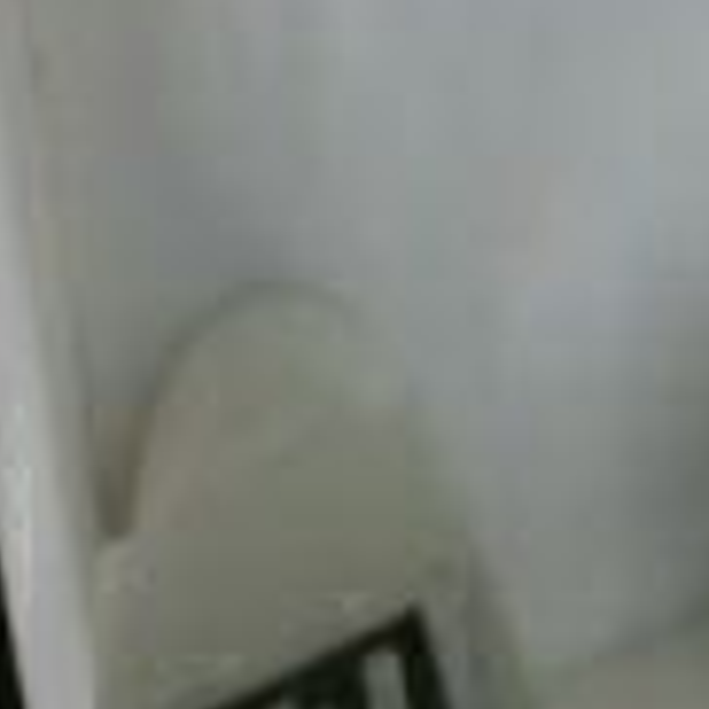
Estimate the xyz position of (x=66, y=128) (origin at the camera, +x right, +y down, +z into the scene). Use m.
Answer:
(-0.031, -0.014, 0.132)

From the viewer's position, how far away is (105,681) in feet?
0.34

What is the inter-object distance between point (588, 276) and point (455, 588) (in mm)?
52

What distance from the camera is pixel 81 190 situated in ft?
0.44

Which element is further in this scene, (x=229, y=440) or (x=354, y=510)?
(x=229, y=440)

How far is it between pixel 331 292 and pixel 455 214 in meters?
0.01

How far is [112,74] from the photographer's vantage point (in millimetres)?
132

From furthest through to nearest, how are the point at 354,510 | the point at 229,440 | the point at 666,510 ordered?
the point at 666,510 → the point at 229,440 → the point at 354,510

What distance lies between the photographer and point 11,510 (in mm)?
112

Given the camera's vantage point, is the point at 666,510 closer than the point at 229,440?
No

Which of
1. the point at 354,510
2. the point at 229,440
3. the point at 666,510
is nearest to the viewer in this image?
the point at 354,510

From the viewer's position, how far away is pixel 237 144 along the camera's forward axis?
13.5 cm

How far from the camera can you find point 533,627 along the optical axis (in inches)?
5.89

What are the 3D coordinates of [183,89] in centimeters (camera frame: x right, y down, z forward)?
(-1.9, -1.6, 13.3)

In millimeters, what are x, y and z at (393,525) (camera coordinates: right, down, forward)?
(3, 8, 106)

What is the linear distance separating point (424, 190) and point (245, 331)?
0.02 meters

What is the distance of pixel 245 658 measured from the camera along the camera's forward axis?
3.95 inches

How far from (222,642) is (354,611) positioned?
0.46 inches

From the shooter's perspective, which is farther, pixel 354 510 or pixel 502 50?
pixel 502 50

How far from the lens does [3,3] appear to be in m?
0.12

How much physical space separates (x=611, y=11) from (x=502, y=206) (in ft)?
0.05

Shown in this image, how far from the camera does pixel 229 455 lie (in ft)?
0.41

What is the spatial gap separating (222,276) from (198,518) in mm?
25
